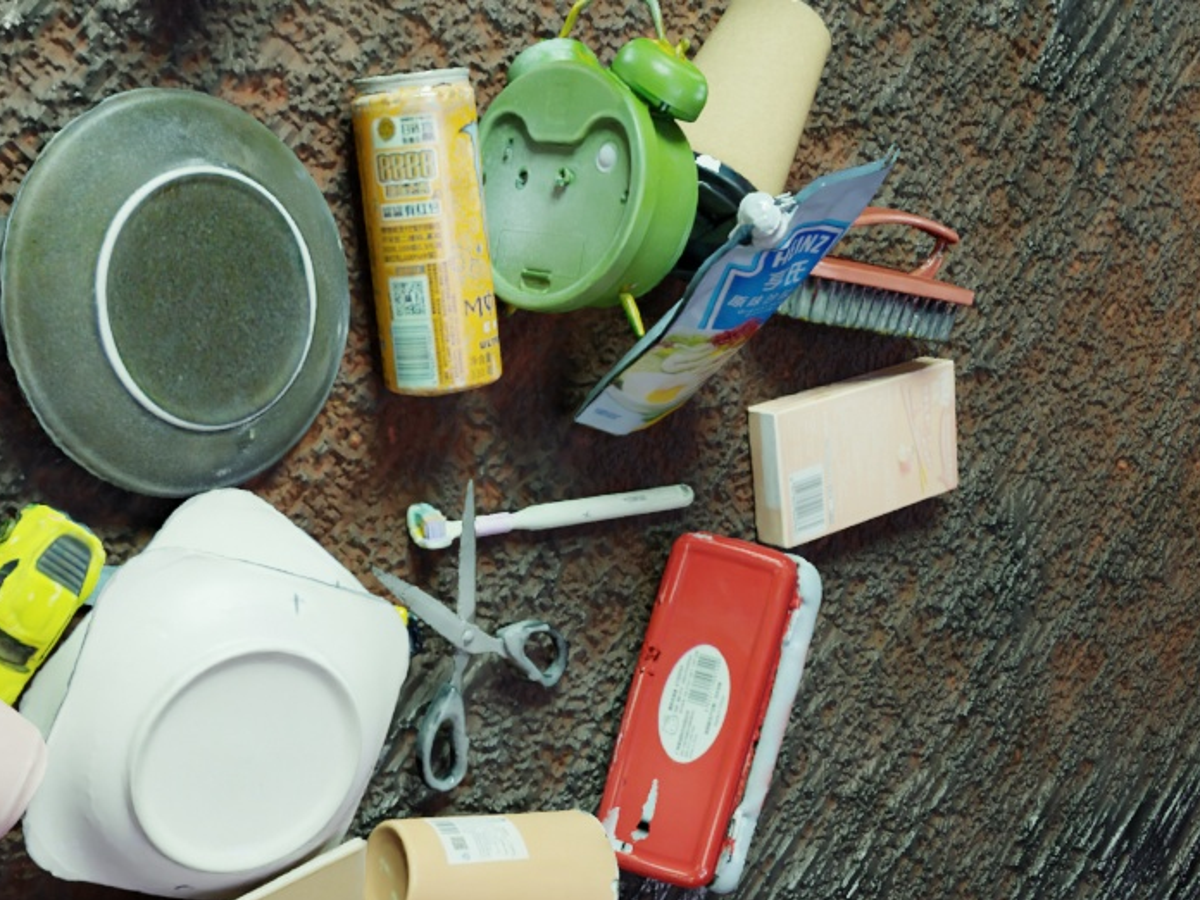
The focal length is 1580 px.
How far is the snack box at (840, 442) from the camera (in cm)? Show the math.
Edges: (752, 483), (956, 424)
Physical size ≈ 13.0 cm
Size in the image = √((956 - 752)² + (483 - 424)²) = 212 px
Distance from the camera = focal length × physical size / size in the image = 1580 × 13.0 / 212 = 96.9 cm
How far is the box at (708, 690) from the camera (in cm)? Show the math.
Edges: (756, 544), (657, 881)
Physical size ≈ 20.6 cm
Size in the image = √((756 - 657)² + (881 - 544)²) = 351 px
Distance from the camera = focal length × physical size / size in the image = 1580 × 20.6 / 351 = 92.7 cm
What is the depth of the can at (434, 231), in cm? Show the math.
Edges: (409, 72), (446, 394)
Physical size ≈ 15.4 cm
Size in the image = √((446 - 409)² + (394 - 72)²) = 324 px
Distance from the camera = focal length × physical size / size in the image = 1580 × 15.4 / 324 = 75.1 cm
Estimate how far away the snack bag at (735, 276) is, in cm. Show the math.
Edges: (840, 172), (608, 434)
Physical size ≈ 17.5 cm
Size in the image = √((840 - 608)² + (434 - 172)²) = 350 px
Distance from the camera = focal length × physical size / size in the image = 1580 × 17.5 / 350 = 79.0 cm
